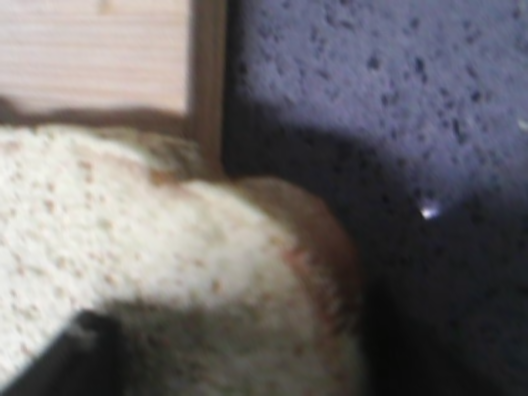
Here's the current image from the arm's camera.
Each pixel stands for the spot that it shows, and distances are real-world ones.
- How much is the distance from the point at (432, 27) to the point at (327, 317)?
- around 0.064 m
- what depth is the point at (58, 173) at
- around 0.126 m
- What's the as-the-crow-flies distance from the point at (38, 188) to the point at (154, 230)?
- around 0.032 m
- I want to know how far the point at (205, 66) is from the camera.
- around 0.134 m
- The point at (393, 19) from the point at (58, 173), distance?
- around 0.077 m
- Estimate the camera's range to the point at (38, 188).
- around 0.129 m
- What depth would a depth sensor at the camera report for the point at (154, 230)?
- around 0.115 m
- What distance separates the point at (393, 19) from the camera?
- around 0.128 m
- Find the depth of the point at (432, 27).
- around 0.125 m
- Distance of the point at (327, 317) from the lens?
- around 0.100 m
